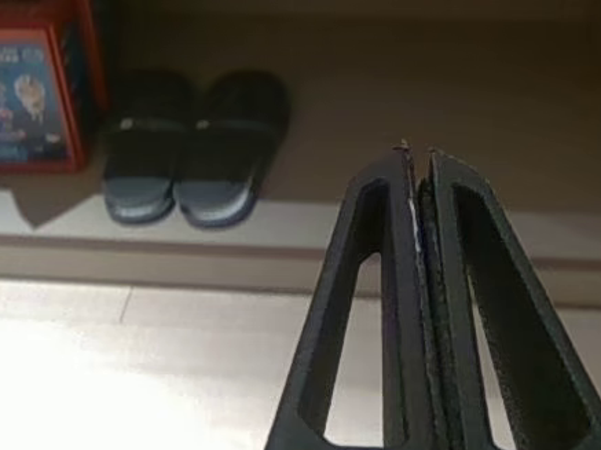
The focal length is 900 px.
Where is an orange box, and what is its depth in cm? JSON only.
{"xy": [14, 62], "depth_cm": 98.7}
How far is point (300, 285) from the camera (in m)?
1.011
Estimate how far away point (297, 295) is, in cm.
102.0
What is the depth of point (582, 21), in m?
1.297
